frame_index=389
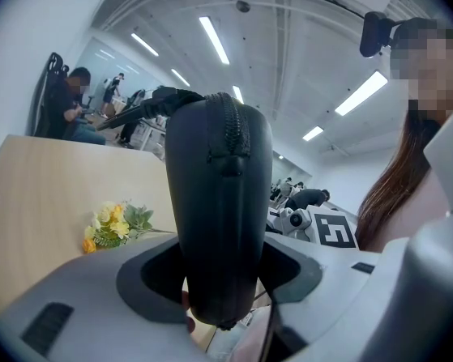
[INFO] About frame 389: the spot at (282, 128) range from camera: 446.6 centimetres
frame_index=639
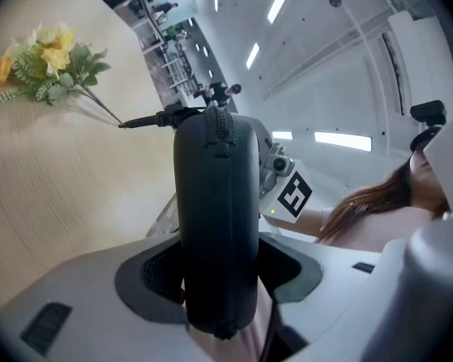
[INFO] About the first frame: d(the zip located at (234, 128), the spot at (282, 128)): 536.2 centimetres
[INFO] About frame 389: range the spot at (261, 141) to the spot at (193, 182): 4.5 centimetres
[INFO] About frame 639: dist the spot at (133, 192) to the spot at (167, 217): 13.9 centimetres
